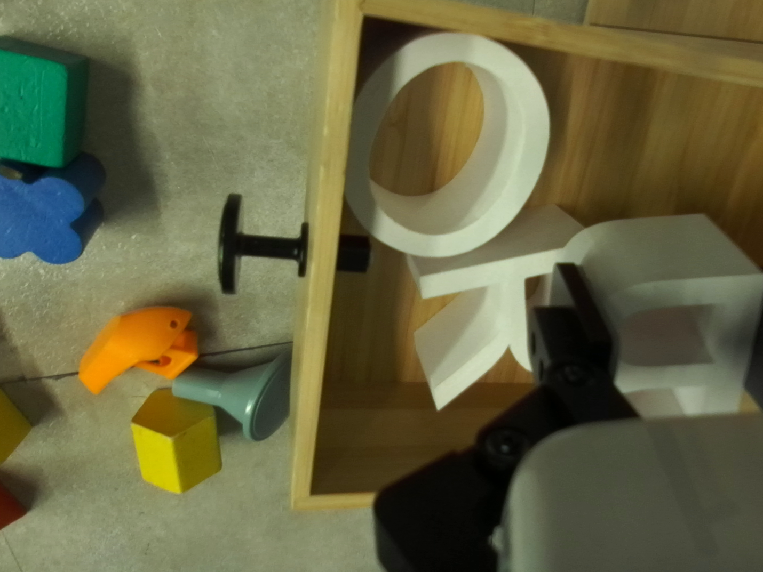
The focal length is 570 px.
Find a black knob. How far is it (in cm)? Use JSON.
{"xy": [237, 244], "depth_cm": 16.4}
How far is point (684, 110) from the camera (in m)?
0.221
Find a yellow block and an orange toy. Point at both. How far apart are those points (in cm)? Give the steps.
Yellow block: pixel (173, 420), depth: about 29.4 cm
Orange toy: pixel (144, 340), depth: about 27.1 cm
Gap across the image: about 4.3 cm
Depth gap = 29.4 - 27.1 = 2.3 cm
Total distance = sqrt(gap across the image^2 + depth gap^2) = sqrt(4.3^2 + 2.3^2) = 4.9 cm
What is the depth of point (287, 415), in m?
0.320
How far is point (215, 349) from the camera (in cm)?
31.4
